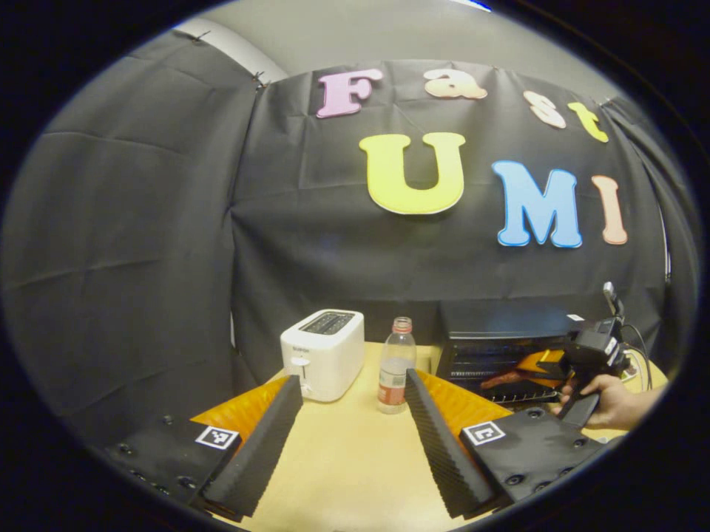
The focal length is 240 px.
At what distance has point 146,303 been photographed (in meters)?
0.45

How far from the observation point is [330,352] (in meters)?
0.41

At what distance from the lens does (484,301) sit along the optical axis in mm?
549

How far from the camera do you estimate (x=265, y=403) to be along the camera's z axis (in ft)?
0.32

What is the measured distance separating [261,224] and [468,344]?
77.1 cm

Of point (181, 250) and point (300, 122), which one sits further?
point (300, 122)

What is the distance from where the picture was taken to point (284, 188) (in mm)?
795

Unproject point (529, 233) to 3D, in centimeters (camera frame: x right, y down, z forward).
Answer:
(56.9, -12.2, 61.3)

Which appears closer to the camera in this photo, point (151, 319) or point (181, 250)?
point (151, 319)

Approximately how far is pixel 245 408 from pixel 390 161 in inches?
31.71

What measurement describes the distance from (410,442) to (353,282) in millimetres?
556

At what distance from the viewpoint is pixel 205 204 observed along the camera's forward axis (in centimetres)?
65.9

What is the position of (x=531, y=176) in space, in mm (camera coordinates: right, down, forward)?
(614, -354, 594)

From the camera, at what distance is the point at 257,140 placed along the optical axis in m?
0.81

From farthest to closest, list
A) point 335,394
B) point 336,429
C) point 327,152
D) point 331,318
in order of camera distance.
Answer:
1. point 327,152
2. point 331,318
3. point 335,394
4. point 336,429

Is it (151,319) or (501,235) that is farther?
(501,235)

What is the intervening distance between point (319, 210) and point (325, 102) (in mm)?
564

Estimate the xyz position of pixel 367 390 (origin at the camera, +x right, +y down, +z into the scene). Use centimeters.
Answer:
(3.3, 33.3, 48.7)

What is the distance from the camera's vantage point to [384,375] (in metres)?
0.40

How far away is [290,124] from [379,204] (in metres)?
0.56

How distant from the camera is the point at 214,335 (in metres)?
0.68

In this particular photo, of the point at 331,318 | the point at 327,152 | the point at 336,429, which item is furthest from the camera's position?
the point at 327,152

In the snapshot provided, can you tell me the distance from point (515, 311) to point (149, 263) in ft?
3.12
